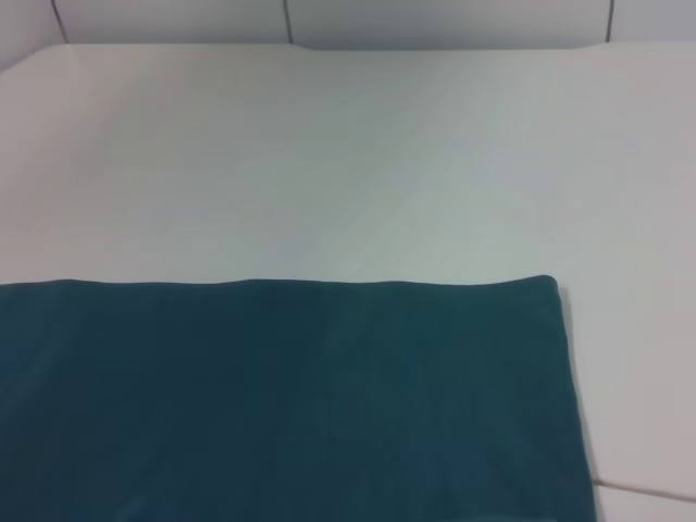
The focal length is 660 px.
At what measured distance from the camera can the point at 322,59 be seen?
80.4cm

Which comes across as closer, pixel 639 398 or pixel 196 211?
pixel 639 398

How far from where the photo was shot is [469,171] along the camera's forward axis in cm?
57.5

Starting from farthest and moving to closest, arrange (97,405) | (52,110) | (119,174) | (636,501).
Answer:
(52,110)
(119,174)
(97,405)
(636,501)

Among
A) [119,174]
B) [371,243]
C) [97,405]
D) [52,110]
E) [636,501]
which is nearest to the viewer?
[636,501]

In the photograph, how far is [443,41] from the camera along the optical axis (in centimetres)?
78.3

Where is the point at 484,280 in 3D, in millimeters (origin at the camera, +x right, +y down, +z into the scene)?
(91, 12, 461)

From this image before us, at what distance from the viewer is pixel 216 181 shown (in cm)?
61.1

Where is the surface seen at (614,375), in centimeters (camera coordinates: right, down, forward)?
(14.9, 6.5, 38.1)

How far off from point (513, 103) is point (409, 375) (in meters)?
0.37

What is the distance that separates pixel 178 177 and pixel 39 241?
0.436ft

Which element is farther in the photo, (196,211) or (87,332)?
(196,211)

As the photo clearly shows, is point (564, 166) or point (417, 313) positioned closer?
point (417, 313)

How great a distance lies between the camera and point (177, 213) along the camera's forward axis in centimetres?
57.5

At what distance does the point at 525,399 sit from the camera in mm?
373

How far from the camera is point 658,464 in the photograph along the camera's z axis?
334mm

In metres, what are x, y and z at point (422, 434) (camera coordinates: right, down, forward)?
(0.037, 0.094, 0.361)

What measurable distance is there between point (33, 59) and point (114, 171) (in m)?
0.38

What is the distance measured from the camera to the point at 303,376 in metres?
0.41

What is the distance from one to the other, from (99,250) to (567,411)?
0.38 meters

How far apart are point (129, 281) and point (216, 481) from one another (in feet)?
0.68

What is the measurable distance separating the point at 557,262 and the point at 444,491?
20.2 cm

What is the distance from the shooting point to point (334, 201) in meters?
0.56
